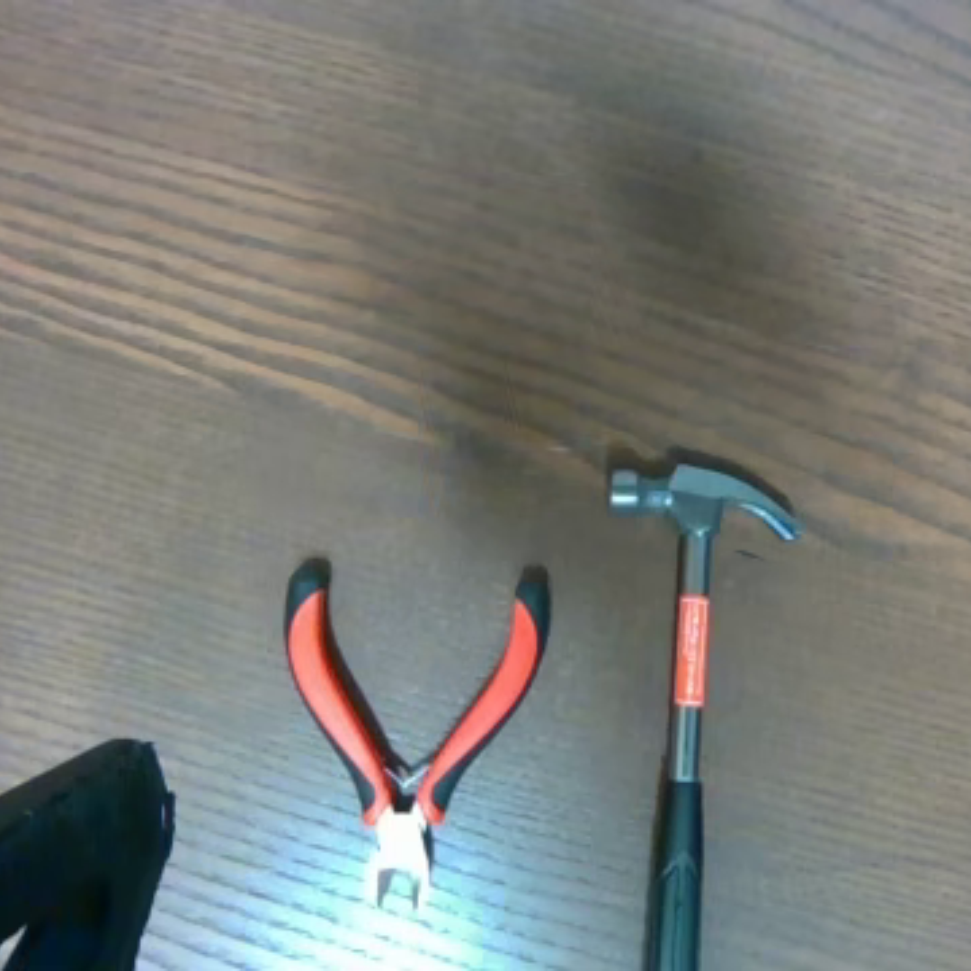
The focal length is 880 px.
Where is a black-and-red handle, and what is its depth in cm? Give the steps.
Position in the image: (492, 710)
Edges: (431, 824), (546, 589)
Size in pixels = √((546 − 431)² + (824 − 589)²) = 262 px
Actual size ≈ 8.2 cm
Depth = focal length × actual size / size in pixels = 880 × 8.2 / 262 = 27.5 cm
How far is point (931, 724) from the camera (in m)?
0.301
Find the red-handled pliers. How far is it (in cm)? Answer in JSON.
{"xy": [403, 791], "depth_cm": 27.6}
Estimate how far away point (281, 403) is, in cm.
30.0
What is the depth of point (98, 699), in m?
0.277
